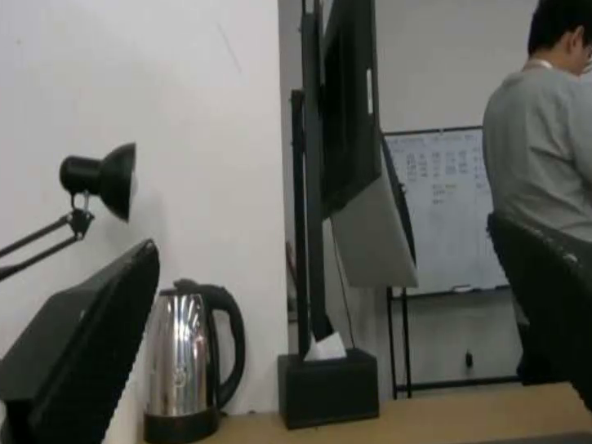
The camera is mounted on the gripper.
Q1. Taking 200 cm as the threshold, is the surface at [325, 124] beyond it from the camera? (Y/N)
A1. N

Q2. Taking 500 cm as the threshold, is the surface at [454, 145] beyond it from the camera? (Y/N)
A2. N

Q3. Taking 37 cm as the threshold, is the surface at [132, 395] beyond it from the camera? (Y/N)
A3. Y

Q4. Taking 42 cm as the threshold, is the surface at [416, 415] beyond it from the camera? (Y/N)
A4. Y

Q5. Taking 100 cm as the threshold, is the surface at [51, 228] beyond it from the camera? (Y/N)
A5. N

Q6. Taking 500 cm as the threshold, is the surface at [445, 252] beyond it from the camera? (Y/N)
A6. N

